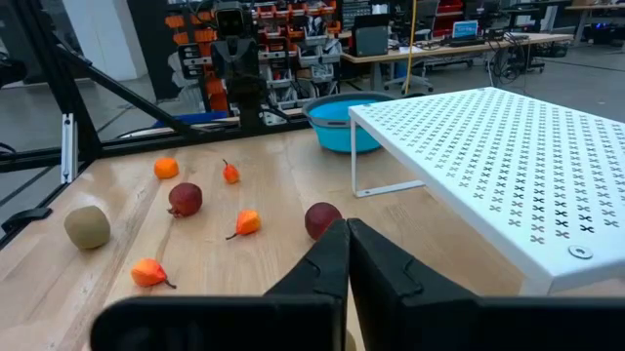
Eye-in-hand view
Going to the brownish oval fruit @ column 322, row 214 after the brownish-green oval fruit @ column 88, row 228, would the gripper head left or right?
(A) right
(B) left
A
With the photo rotated by one half turn, is the brownish-green oval fruit @ column 88, row 228 to the right or left of the brownish oval fruit @ column 322, row 214?
(A) right
(B) left
A
